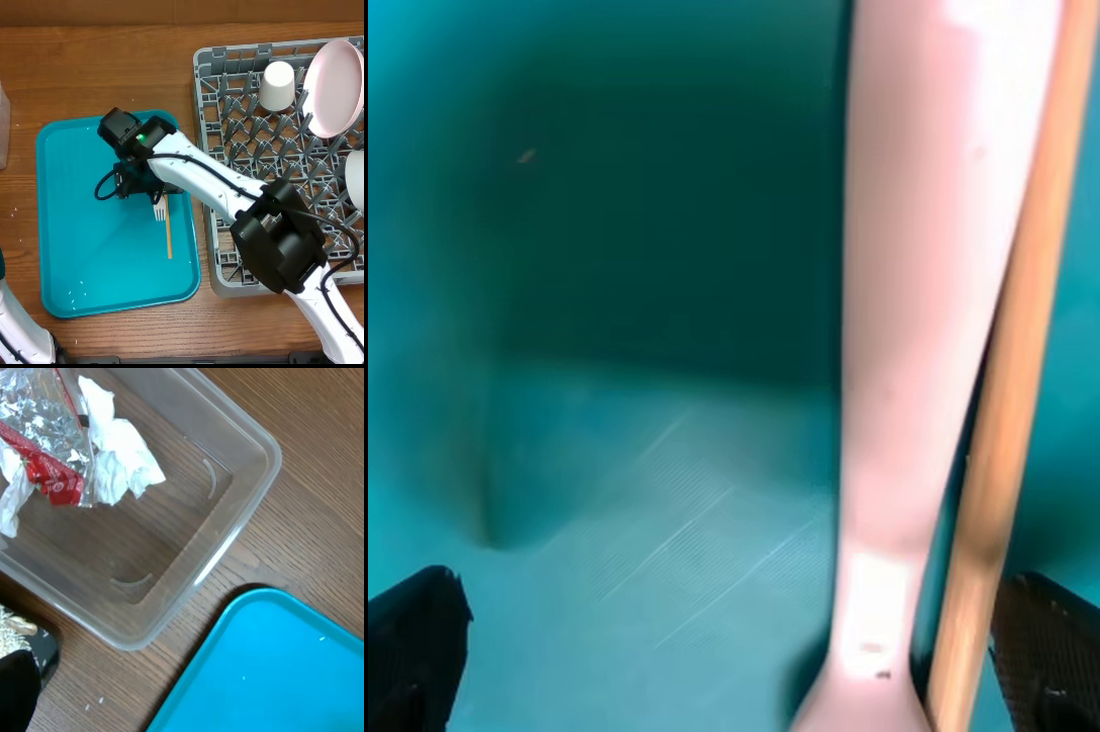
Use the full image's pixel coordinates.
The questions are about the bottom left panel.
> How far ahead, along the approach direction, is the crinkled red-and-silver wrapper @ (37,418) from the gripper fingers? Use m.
Still 0.217m.
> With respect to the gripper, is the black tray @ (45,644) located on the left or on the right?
Looks like left.
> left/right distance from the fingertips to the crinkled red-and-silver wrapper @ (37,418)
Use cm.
That's 13.3cm left.
